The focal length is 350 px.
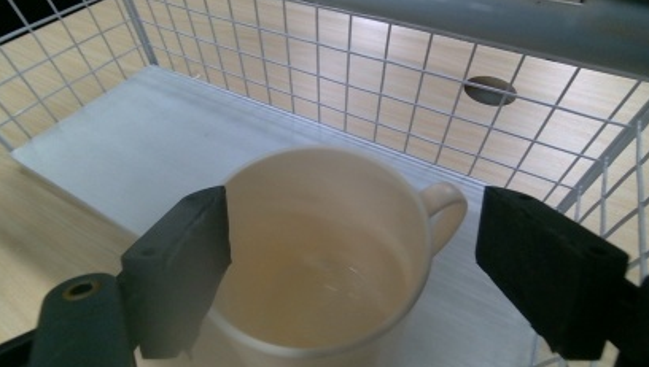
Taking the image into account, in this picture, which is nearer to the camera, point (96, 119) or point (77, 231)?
point (77, 231)

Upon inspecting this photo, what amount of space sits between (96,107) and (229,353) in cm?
26.6

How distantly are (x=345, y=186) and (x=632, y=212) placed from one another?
120 millimetres

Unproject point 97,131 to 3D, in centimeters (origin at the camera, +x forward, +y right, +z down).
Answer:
(29.8, -19.7, -4.6)

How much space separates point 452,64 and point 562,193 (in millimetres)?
188

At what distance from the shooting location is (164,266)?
0.207 ft

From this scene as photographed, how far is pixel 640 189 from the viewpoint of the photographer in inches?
5.68

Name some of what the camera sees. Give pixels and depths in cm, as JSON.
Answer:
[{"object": "mug", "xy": [320, 288], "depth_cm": 18.9}]

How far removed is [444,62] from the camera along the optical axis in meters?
0.379

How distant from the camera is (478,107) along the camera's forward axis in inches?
12.92

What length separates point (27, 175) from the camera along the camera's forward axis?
11.22 inches

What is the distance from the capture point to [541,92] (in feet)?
1.120

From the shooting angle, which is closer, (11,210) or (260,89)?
(11,210)

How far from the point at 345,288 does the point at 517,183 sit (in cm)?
16.5

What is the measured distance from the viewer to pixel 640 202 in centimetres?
14.0

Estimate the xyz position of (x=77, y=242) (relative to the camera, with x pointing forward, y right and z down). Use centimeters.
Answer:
(24.1, -17.5, 4.2)

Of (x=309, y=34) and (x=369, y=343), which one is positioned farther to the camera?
(x=309, y=34)

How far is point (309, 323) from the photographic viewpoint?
0.180 metres
